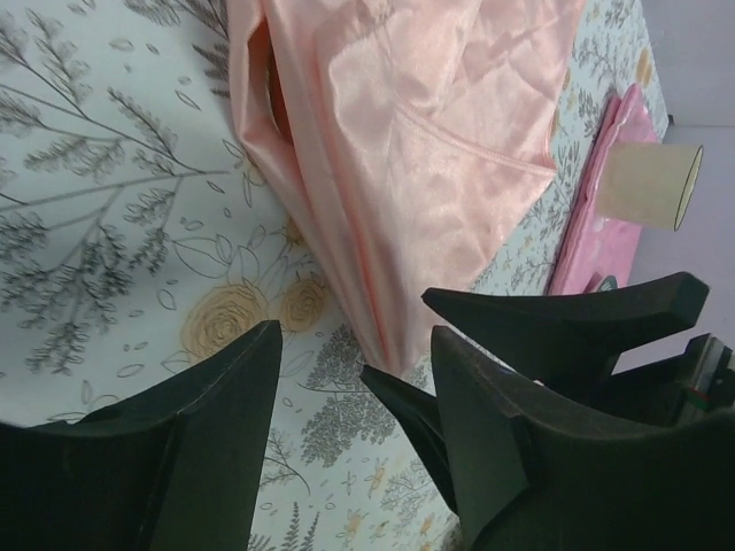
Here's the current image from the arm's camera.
- Find the depth of the spot at pixel <139, 233>.
- Approximately 14.9 cm
- How far back from the lens is the spot at pixel <616, 281>?
- Approximately 61.2 cm
- Is the spot at pixel <695, 79> at a shallower depth than the spot at pixel <520, 234>?
- No
- Which has the larger distance to the camera, the spot at pixel <286, 72> or the spot at pixel <548, 434>?
- The spot at pixel <286, 72>
- What's the depth of the spot at pixel <218, 144> in this frame?
- Approximately 16.1 cm
- What's the as-the-crow-flies distance from the spot at pixel <548, 434> to the spot at pixel <286, 72>?
- Approximately 12.6 cm
- Not the pixel distance, the real one: how far is the spot at pixel <139, 233> from the spot at pixel <520, 234>?
- Approximately 31.9 cm
